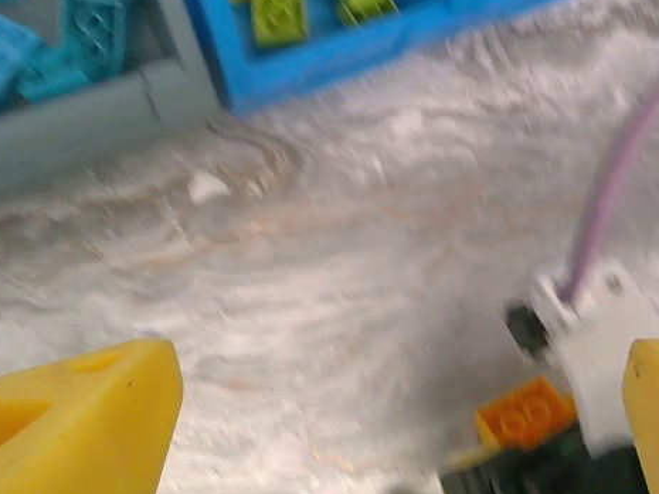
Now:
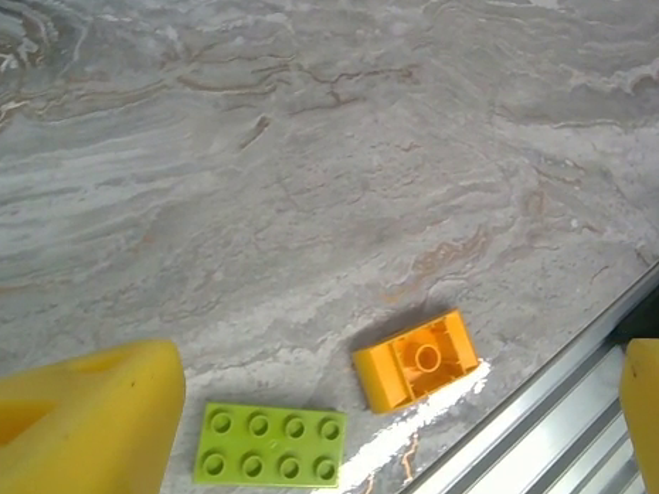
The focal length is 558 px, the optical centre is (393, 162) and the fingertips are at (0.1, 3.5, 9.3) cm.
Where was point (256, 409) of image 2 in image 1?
out of view
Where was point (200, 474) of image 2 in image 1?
out of view
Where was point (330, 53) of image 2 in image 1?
[507, 185]
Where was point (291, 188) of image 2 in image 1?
[468, 312]
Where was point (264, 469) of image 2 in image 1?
out of view
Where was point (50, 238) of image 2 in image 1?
[279, 344]
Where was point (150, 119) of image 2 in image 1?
[358, 242]
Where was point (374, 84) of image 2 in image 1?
[543, 216]
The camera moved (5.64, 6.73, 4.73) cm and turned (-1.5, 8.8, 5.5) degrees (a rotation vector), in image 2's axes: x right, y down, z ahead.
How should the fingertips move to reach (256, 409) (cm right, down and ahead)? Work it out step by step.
In image 1: out of view, so can't triangulate
Depth ≈ 24.6 cm
Right of the camera = (x - centre x) * depth / focal length = (256 - 393) * 24.6 / 558 = -6.0 cm
Down from the camera = (y - centre y) * depth / focal length = (409 - 162) * 24.6 / 558 = 10.9 cm
From the fingertips = (right, down, depth) - fingertips = (-6.0, 10.9, 24.6) - (0.1, 3.5, 9.3) = (-6.1, 7.4, 15.3) cm
Between the fingers? no
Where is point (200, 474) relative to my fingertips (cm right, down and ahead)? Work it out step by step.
In image 1: out of view, so can't triangulate
Depth ≈ 23.0 cm
Right of the camera ≈ -8.1 cm
Down from the camera ≈ 13.1 cm
From the fingertips = (right, down, depth) - fingertips = (-8.1, 13.1, 23.0) - (0.1, 3.5, 9.3) = (-8.2, 9.6, 13.7) cm
Between the fingers? no
